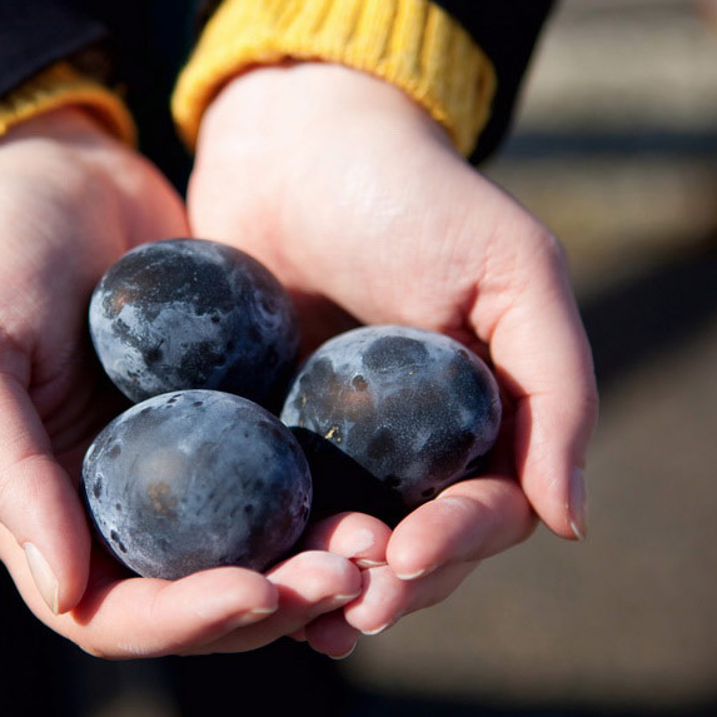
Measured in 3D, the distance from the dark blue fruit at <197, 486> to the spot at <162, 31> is 7 inches.
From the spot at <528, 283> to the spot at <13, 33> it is 6 inches.
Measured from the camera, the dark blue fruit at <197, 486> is 11 inches away.
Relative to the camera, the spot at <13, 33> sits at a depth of 14 inches.
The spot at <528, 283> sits 13 inches from the camera.
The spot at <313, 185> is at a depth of 14 inches.
